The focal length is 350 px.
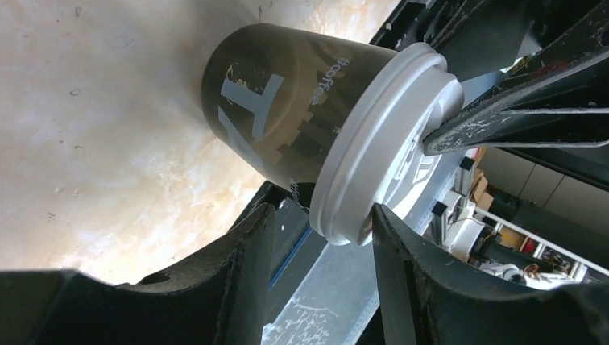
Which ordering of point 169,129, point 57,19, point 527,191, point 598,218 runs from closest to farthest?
point 57,19, point 169,129, point 598,218, point 527,191

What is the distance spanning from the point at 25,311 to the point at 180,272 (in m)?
0.048

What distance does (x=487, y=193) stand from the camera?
424.6cm

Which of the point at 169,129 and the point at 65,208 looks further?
the point at 169,129

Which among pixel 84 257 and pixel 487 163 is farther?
pixel 487 163

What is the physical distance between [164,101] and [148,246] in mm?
83

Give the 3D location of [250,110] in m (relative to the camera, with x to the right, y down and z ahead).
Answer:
(-0.023, -0.026, 0.149)

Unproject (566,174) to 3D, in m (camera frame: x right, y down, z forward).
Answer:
(2.905, 0.023, 3.675)

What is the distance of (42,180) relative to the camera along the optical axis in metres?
0.139

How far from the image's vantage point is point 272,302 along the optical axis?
13.14 inches

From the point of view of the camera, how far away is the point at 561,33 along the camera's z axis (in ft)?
0.499

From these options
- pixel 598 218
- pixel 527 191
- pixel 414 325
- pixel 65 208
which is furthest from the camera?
pixel 527 191

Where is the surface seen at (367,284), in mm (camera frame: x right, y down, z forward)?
(108, 189, 586)

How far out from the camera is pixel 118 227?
6.88 inches

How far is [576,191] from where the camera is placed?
3.670 meters

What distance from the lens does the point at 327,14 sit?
221mm

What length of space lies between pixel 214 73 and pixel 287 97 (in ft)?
0.159

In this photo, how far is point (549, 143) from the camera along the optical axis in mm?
148

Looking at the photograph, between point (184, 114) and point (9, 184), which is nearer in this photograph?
point (9, 184)

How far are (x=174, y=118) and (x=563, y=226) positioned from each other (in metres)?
4.743

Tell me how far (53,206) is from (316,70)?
121mm

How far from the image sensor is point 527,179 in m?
4.006

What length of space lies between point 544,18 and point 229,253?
0.170 metres
